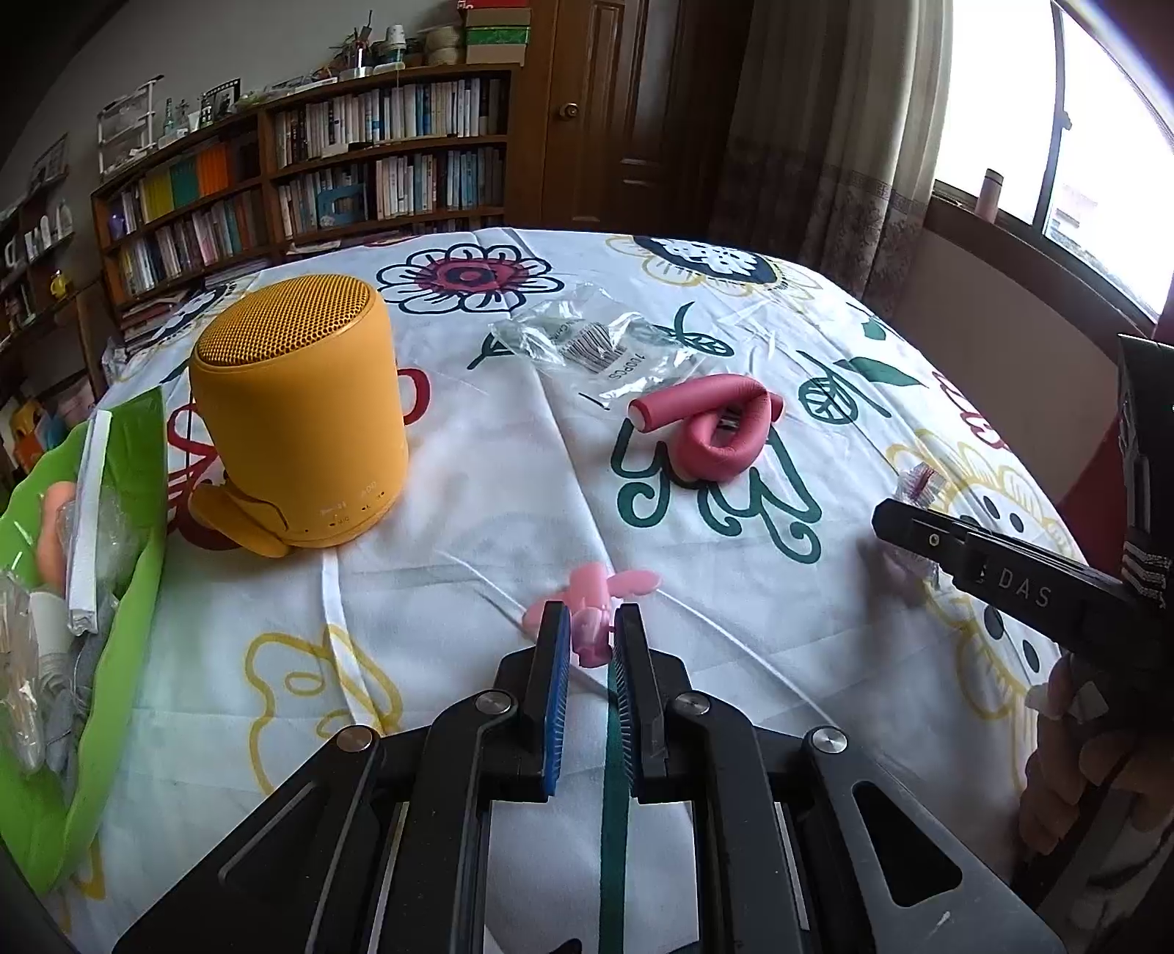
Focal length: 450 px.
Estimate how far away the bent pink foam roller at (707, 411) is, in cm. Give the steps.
Actual span ≈ 4.7 cm
Edges: (681, 382), (753, 461)
Apparent span = sqrt((753 - 681)^2 + (461 - 382)^2) = 107 px
Depth = focal length * actual span / apparent span = 450 * 4.7 / 107 = 19.8 cm
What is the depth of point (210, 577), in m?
0.128
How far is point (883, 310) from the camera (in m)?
1.049
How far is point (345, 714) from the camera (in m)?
0.109
